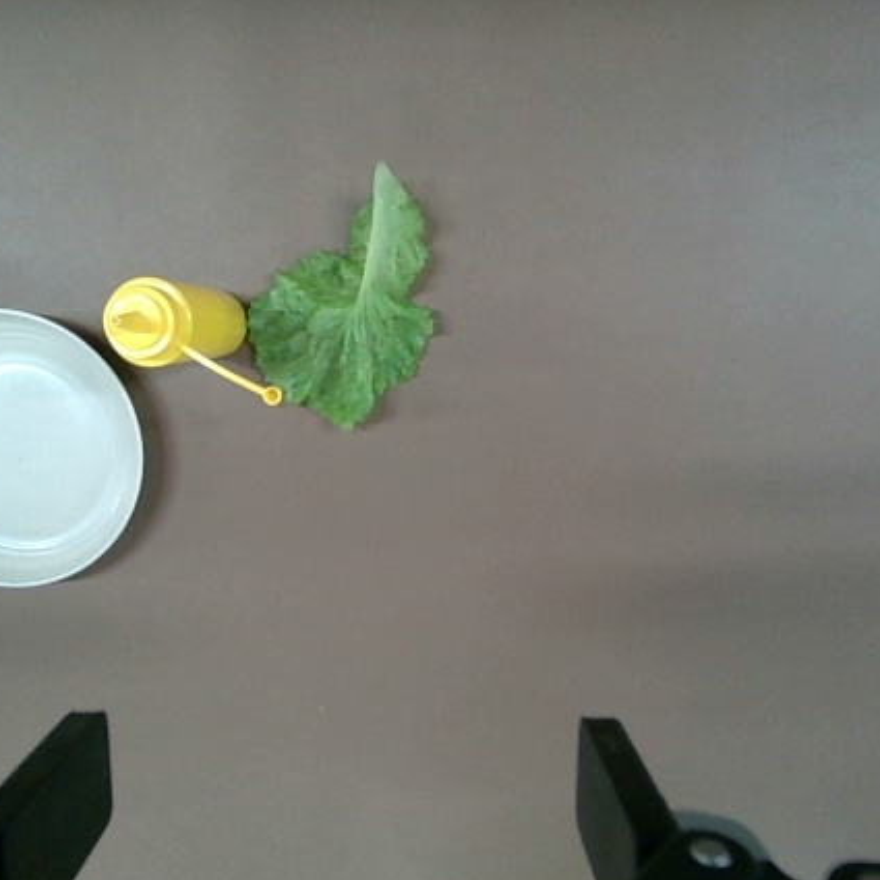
Which of the image's two halves, left or right, should you print if you want the yellow bottle seen at (162, 321) in the print?
A) left B) right
A
Which would be the incorrect pick if the instruction was 'take the one on the left in this view', the lettuce leaf or the yellow bottle seen at (162, 321)?
A) the lettuce leaf B) the yellow bottle
A
